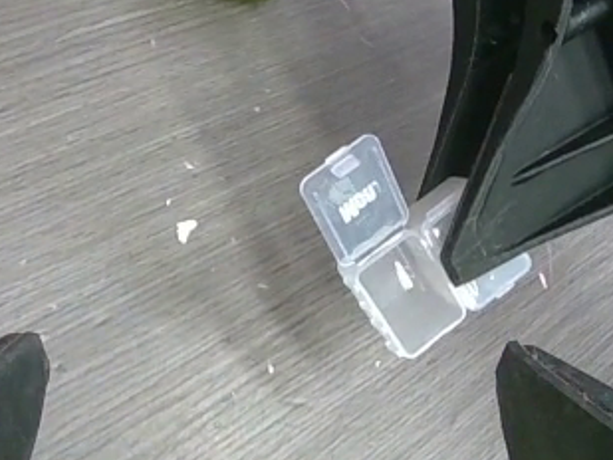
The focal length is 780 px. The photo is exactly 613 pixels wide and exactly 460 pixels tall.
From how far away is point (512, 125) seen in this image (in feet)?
0.80

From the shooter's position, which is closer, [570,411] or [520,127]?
[570,411]

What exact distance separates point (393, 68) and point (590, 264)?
5.62 inches

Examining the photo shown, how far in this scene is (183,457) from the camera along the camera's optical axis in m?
0.27

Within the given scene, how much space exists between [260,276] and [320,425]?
0.205 feet

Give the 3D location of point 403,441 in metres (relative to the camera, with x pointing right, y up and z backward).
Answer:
(0.040, -0.086, -0.315)

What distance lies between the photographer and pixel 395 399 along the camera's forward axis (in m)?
0.32

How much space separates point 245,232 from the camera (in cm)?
31.2

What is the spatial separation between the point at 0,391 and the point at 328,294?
0.21m

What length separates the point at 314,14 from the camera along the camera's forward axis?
371 millimetres

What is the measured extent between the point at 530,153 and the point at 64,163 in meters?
0.16

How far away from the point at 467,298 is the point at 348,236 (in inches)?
1.90

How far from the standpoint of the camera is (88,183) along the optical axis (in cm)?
28.7

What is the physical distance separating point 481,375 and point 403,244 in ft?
0.38

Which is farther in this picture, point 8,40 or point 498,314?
point 498,314

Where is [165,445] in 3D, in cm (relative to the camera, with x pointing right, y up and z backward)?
(-4.9, -7.6, -26.8)

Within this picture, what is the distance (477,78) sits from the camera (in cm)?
27.8

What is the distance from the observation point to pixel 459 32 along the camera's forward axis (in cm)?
28.6

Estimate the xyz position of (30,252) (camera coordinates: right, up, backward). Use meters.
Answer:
(-0.096, -0.008, -0.268)

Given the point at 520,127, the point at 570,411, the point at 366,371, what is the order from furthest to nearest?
1. the point at 366,371
2. the point at 520,127
3. the point at 570,411

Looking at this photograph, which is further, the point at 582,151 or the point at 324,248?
the point at 324,248

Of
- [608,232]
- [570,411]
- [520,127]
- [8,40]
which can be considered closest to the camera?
[570,411]

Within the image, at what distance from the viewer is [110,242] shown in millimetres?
284
